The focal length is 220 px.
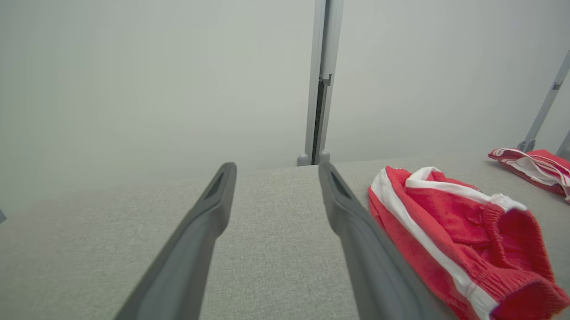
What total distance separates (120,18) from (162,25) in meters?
0.092

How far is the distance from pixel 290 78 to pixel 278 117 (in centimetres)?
12.2

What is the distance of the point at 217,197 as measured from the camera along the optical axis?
0.267ft

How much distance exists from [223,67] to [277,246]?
1.644 ft

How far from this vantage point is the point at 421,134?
830 millimetres

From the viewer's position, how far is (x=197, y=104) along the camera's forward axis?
24.14 inches

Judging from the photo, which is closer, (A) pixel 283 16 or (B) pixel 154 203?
(B) pixel 154 203

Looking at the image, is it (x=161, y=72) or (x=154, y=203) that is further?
(x=161, y=72)

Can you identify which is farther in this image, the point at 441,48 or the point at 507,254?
the point at 441,48

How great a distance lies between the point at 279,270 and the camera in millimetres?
228

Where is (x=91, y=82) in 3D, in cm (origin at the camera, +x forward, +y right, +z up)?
(53.0, -48.8, 18.4)

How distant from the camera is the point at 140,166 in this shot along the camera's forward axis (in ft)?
2.147

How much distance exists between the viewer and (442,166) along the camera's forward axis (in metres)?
0.446

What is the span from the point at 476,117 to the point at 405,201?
907 millimetres

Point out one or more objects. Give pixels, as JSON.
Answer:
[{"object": "garment", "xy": [449, 227]}]

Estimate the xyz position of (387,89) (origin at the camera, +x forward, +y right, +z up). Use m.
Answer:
(0.722, 0.347, 0.218)

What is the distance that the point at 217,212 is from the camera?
0.256 ft

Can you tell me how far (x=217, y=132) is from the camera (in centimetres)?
66.1
